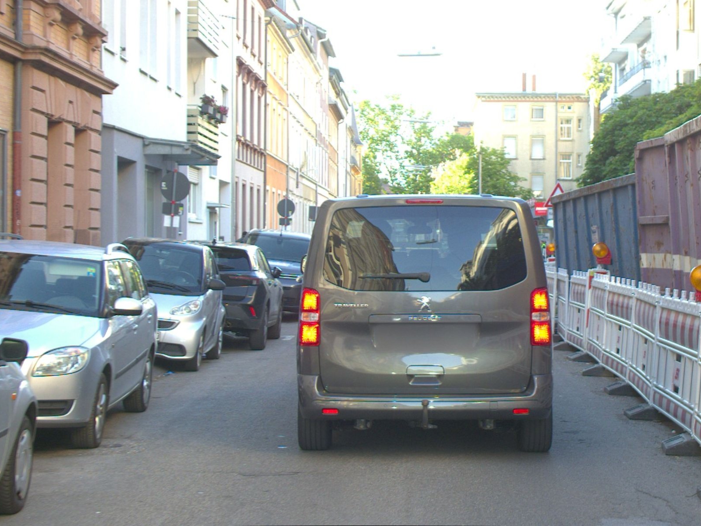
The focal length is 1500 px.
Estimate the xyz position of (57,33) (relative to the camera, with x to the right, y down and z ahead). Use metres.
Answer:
(-4.38, -3.40, 22.48)

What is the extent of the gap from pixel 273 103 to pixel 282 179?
4.60m

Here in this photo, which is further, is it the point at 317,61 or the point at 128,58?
the point at 317,61

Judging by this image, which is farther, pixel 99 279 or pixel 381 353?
pixel 99 279

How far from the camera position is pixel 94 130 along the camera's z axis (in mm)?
25267

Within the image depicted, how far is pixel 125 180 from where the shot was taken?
26.9m

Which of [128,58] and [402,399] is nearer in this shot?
[402,399]

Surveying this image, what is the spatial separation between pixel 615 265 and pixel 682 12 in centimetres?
4103

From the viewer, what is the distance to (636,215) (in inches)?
741

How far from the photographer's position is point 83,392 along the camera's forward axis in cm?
1079

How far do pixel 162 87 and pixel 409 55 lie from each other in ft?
40.8

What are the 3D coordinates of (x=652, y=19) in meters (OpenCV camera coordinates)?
(13.46, -10.77, 66.81)

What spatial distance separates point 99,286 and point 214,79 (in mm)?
29754

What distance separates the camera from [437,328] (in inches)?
397

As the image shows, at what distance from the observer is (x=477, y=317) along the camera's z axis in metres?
10.1

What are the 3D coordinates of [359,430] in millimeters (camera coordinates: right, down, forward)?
(65, 1122, 10145)

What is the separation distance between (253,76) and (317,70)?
1125 inches

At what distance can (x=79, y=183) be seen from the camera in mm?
23871

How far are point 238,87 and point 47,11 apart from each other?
25.1 metres

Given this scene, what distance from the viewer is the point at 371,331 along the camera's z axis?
33.2ft

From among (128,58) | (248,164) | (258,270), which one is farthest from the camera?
(248,164)

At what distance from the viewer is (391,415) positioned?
32.8 feet

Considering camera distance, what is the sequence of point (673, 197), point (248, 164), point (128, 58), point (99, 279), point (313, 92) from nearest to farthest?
point (99, 279) < point (673, 197) < point (128, 58) < point (248, 164) < point (313, 92)
